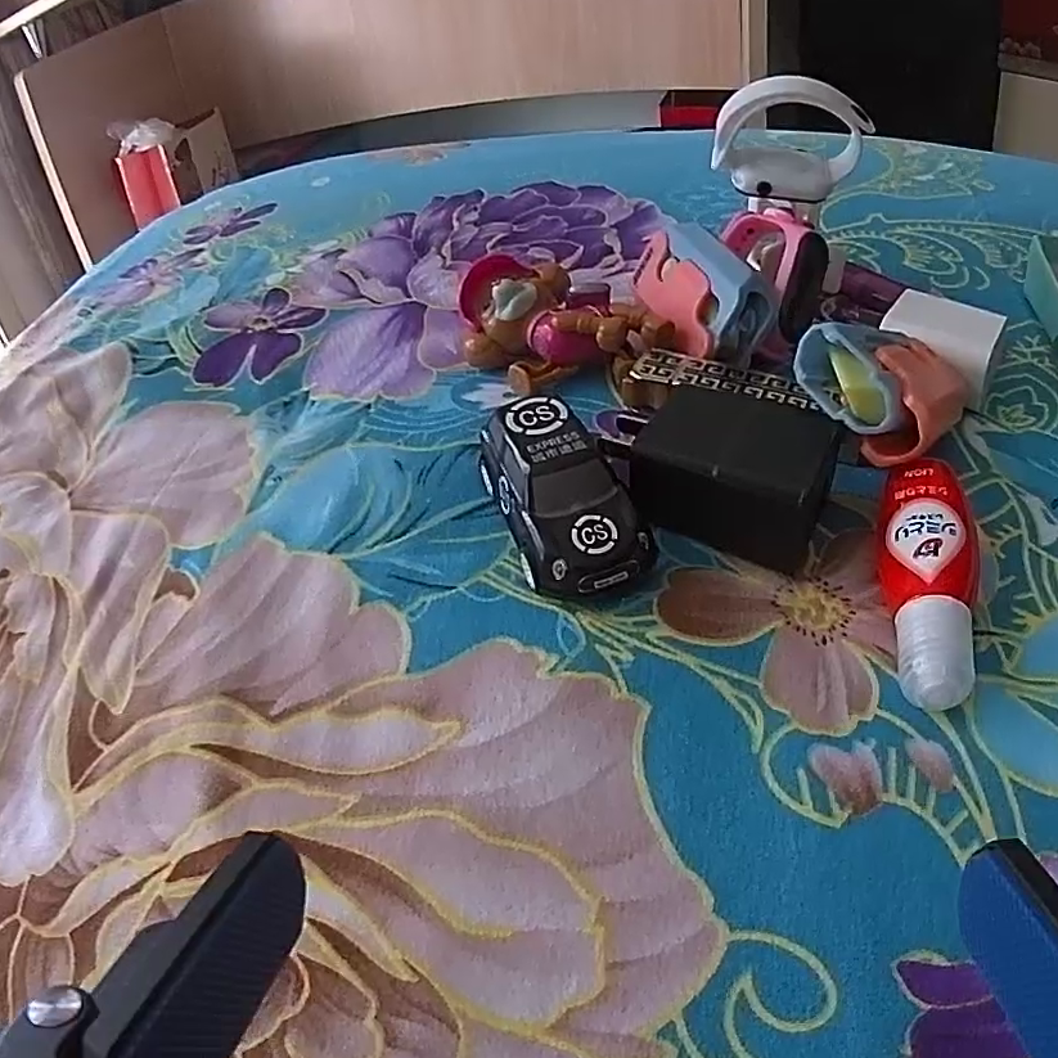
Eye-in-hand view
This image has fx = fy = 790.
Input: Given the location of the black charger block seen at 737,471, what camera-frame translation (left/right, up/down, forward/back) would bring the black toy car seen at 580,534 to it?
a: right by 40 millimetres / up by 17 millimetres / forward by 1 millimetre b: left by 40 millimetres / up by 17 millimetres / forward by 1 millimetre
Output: a
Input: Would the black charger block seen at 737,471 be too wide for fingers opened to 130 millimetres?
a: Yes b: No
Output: b
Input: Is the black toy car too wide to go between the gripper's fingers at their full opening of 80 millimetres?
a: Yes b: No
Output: b
